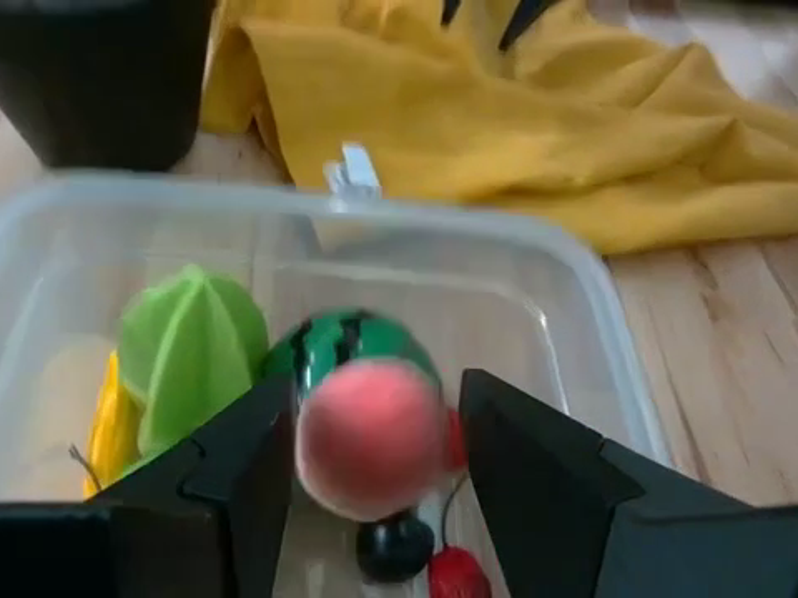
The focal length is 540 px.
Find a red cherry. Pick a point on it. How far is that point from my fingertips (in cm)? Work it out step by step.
Where the fingertips would meet: at (389, 398), depth ≈ 11.0 cm
Red cherry: at (456, 572), depth ≈ 17.3 cm
Forward = object depth - fingertip depth = 17.3 - 11.0 = 6.3 cm
Right of the fingertips ≈ 2.8 cm
Down from the fingertips ≈ 6.7 cm
Distance = √(forward² + right² + down²) = √(6.3² + 2.8² + 6.7²) = 9.6 cm
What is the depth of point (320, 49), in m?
0.264
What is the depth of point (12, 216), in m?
0.141
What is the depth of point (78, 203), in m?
0.147
